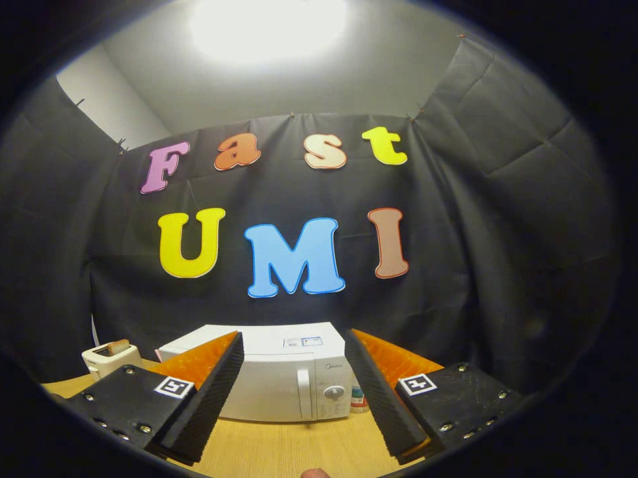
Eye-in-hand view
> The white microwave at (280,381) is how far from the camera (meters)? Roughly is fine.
approximately 0.31 m
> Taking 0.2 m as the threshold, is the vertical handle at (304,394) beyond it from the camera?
yes
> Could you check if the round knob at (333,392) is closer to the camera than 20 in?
yes
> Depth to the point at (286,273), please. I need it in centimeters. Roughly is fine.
approximately 75 cm
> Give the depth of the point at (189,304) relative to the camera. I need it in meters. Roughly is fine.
approximately 0.70 m
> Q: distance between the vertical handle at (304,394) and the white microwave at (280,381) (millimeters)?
approximately 54 mm
